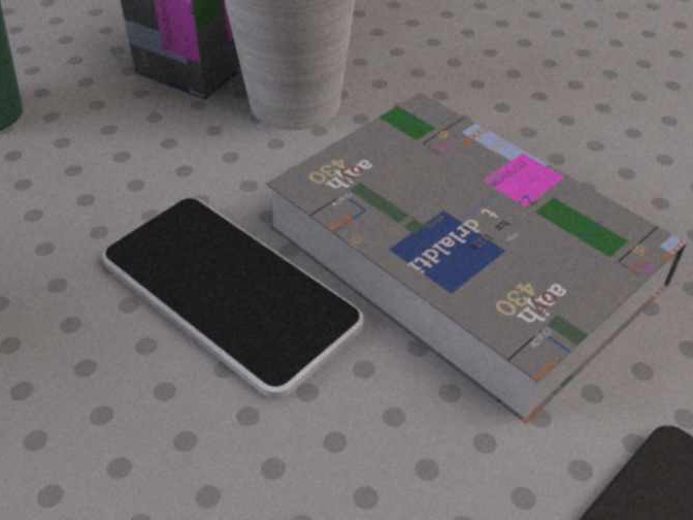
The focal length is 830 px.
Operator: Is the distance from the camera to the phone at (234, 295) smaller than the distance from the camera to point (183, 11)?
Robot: Yes.
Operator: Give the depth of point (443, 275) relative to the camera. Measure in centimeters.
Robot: ~41 cm.
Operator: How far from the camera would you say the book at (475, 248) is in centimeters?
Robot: ~43 cm.
